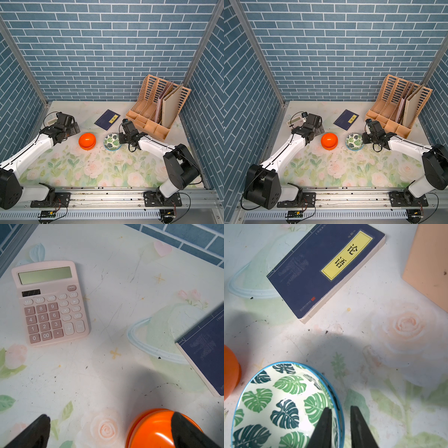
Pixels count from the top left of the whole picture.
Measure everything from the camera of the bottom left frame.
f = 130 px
Question: Along the approach direction, how far must the gripper still advance to reach the calculator at pixel column 50, row 301 (inches)?
Answer: Roughly 7.4 inches

Question: Is the calculator at pixel column 50, row 301 on the gripper's line, within 2 inches? (Y/N)
Answer: N

